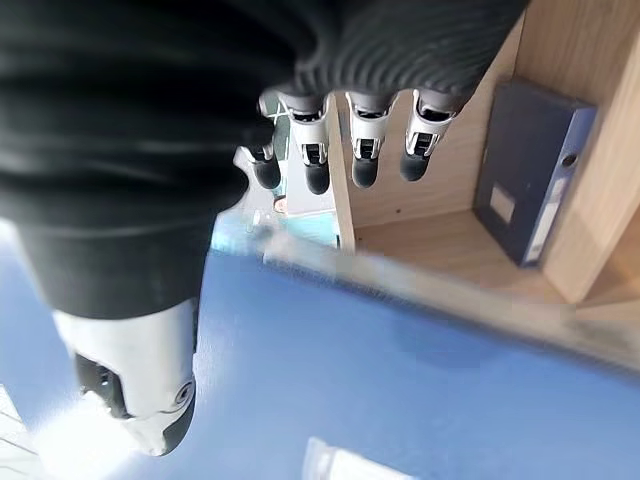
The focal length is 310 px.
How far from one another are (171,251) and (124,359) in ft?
0.093

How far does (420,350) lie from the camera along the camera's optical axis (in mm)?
130

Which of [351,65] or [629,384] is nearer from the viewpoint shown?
[351,65]

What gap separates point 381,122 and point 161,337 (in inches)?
5.86

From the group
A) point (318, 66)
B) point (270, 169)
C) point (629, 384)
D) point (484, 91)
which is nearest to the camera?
point (318, 66)

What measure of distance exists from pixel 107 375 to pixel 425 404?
11.9 cm

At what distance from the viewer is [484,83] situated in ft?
1.921

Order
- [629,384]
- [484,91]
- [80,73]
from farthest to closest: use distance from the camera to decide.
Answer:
[484,91] → [629,384] → [80,73]

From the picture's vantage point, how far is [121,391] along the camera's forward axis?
74 mm

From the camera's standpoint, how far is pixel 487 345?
12.7cm

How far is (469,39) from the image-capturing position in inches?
2.79

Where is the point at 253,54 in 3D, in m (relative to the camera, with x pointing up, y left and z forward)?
(0.034, 0.009, 0.054)

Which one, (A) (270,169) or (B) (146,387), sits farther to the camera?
(A) (270,169)

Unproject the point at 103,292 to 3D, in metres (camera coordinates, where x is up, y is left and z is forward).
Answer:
(-0.007, 0.037, 0.059)

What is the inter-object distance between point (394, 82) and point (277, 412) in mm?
142

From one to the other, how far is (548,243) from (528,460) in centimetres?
54.0

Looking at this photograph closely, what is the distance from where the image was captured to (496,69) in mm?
566

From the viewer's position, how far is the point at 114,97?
1.73 inches

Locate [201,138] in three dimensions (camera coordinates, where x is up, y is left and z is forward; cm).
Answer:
(2.0, 1.7, 5.4)

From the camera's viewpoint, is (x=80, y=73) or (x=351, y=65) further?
(x=351, y=65)

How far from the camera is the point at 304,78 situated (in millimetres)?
71

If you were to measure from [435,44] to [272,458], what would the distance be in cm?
17.6

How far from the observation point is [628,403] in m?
0.117
